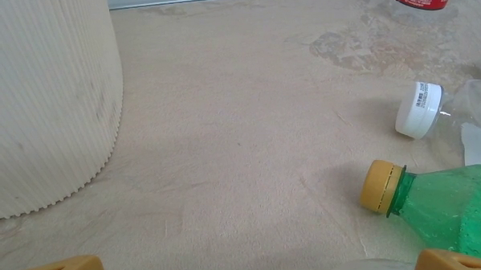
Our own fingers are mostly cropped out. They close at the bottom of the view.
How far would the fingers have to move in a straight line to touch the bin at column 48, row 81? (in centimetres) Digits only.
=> 12.7
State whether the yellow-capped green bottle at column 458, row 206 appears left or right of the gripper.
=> right
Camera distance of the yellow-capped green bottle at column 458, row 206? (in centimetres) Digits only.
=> 15.3
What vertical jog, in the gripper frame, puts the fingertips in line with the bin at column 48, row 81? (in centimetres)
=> up 3.8
